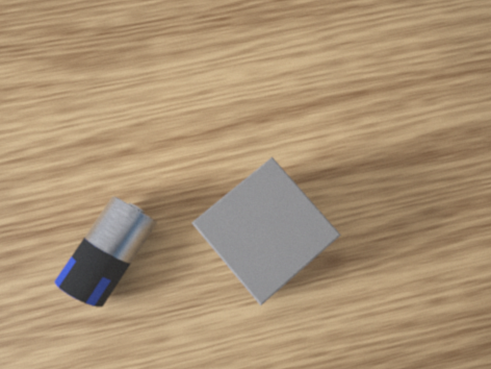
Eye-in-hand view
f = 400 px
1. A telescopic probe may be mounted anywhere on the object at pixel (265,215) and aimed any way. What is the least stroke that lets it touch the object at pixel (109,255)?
23 millimeters
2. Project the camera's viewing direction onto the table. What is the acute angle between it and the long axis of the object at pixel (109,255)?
33 degrees
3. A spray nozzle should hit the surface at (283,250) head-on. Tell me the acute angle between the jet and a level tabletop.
90 degrees
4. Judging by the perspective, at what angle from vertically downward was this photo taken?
13 degrees
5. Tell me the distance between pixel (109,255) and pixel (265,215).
78 millimeters
